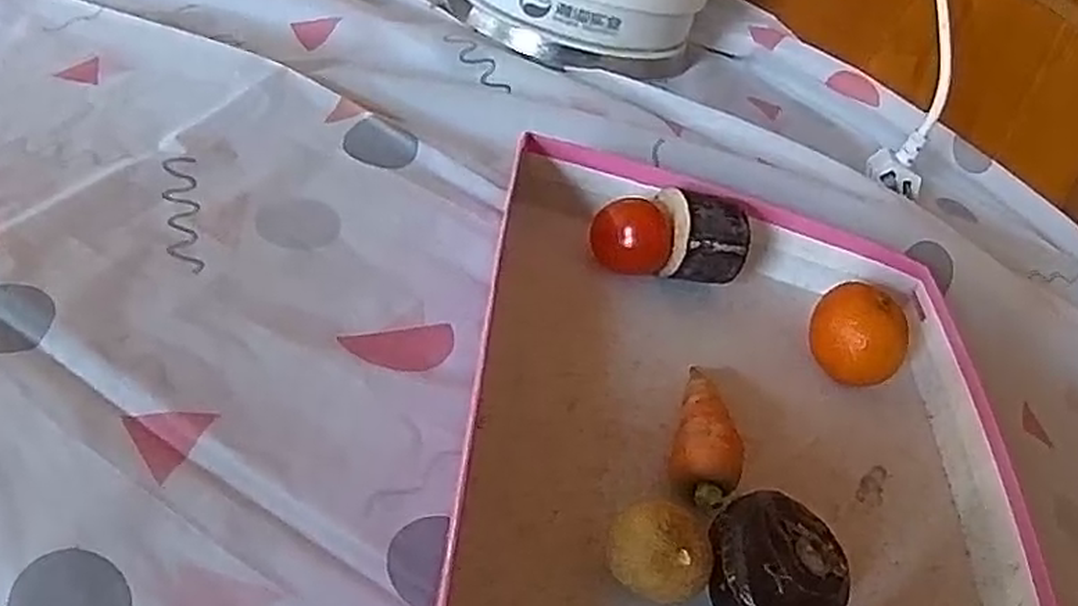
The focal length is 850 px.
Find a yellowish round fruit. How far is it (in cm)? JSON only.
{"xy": [658, 548], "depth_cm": 20.5}
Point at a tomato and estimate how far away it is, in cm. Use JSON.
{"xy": [630, 236], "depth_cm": 29.9}
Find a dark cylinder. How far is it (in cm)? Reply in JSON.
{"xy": [709, 239], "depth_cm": 29.5}
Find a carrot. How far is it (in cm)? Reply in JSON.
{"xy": [706, 433], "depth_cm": 23.9}
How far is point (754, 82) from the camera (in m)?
0.49
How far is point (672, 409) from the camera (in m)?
0.27
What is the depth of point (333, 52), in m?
0.41
